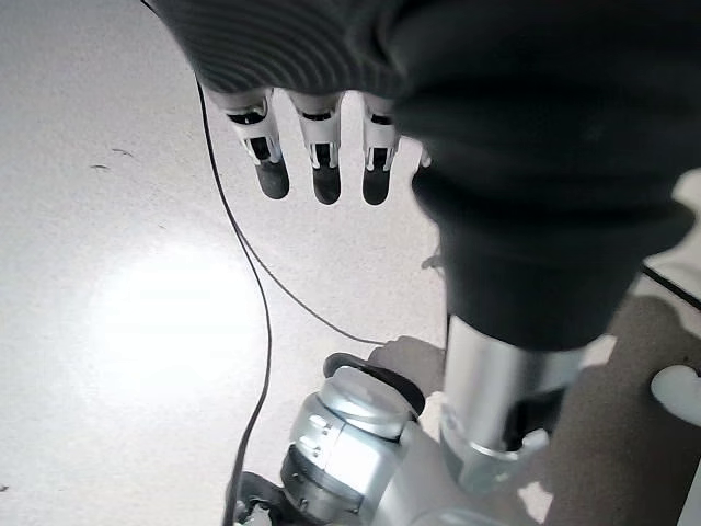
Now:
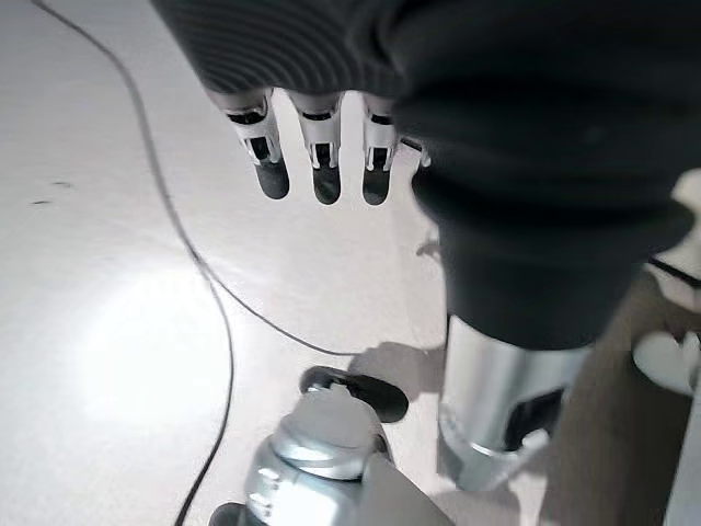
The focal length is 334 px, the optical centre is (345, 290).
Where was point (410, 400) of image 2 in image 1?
[426, 397]
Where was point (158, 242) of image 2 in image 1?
[205, 217]
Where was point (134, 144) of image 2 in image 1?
[193, 121]
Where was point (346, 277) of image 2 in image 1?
[378, 272]
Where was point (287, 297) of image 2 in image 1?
[319, 284]
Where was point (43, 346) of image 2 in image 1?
[87, 301]
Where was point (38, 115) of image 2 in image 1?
[107, 84]
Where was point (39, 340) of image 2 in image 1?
[85, 295]
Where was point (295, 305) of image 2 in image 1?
[326, 292]
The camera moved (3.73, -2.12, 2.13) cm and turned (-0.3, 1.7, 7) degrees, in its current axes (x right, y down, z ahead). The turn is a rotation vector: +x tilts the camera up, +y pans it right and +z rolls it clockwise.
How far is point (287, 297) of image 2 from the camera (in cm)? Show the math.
Same point in image 1: (319, 284)
Lens distortion: small
Corrected for the turn = (319, 284) rotated by (0.3, -1.7, -7) degrees = (308, 286)
Parallax in x = 308 - 287 = 21 px
Pixels from centre = 308 - 345 = -37 px
Depth = (focal length · move right - pixels from centre · move ahead) / parallax = (334 · 3.73 - (-37) · 2.13) / 21 = (1245.82 - (-78.81)) / 21 = 1324.63 / 21 = 63.1 cm
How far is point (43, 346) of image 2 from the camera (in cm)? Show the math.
Same point in image 1: (87, 301)
Lens distortion: small
Corrected for the turn = (87, 301) rotated by (0.3, -1.7, -7) degrees = (74, 332)
Parallax in x = 74 - 43 = 31 px
Pixels from centre = 74 - 345 = -271 px
Depth = (focal length · move right - pixels from centre · move ahead) / parallax = (334 · 3.73 - (-271) · 2.13) / 31 = (1245.82 - (-577.23)) / 31 = 1823.05 / 31 = 58.8 cm
